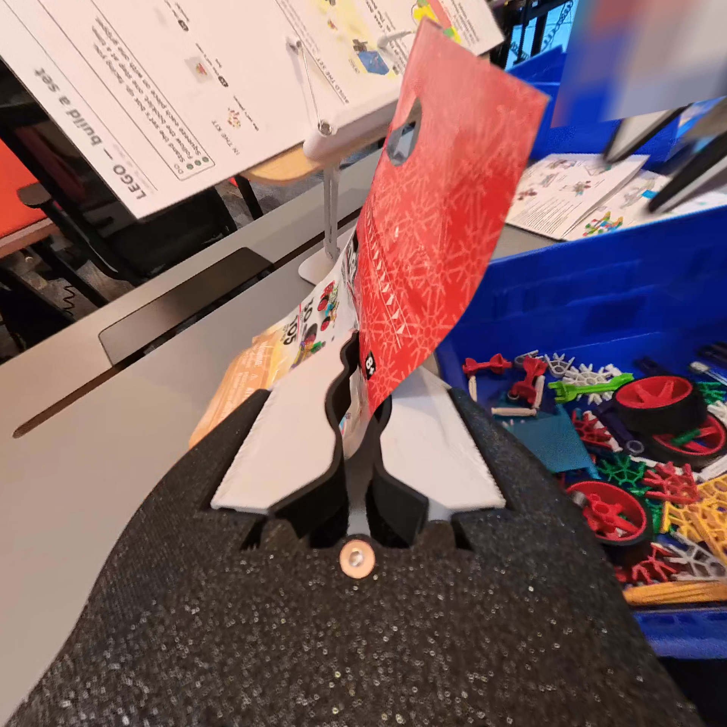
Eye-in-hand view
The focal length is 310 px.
- Which of these is closer to the viewer: the point at x=142, y=483 or the point at x=411, y=453?
1. the point at x=411, y=453 2. the point at x=142, y=483
- 1
- Which of these is closer to the viewer: the point at x=322, y=200 or the point at x=712, y=289?
1. the point at x=322, y=200 2. the point at x=712, y=289
- 2
- Which of these is closer to the viewer: the point at x=249, y=254 or the point at x=280, y=93?
1. the point at x=249, y=254 2. the point at x=280, y=93
- 2
- So how far away from us is the point at x=388, y=444 in this picture?
1. 12.6 cm 2. 33.9 cm 3. 7.7 cm 4. 20.7 cm
- 3
- Any idea how far the point at x=322, y=200 is from the point at x=388, y=444?
1. 29.4 cm 2. 42.2 cm 3. 60.5 cm
- 3
